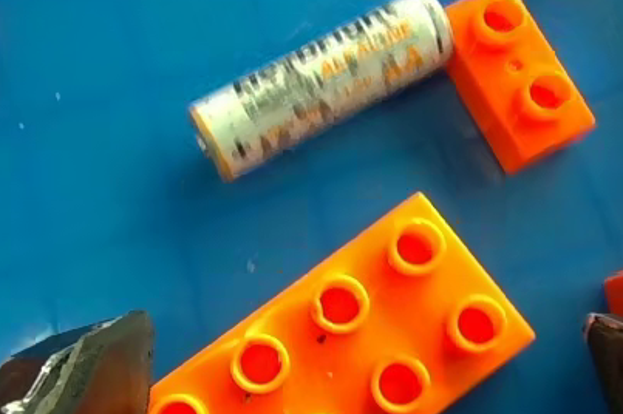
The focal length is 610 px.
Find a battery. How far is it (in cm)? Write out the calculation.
Location: (374, 56)
Opposite edges: (201, 148), (446, 16)
Span in the image = √((446 − 201)² + (148 − 16)²) = 278 px
Actual span ≈ 4.8 cm
Distance from the camera = focal length × actual span ÷ span in the image = 610 × 4.8 ÷ 278 = 10.5 cm
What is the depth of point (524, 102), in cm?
10.3
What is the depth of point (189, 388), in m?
0.10
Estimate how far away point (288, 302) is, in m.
0.10
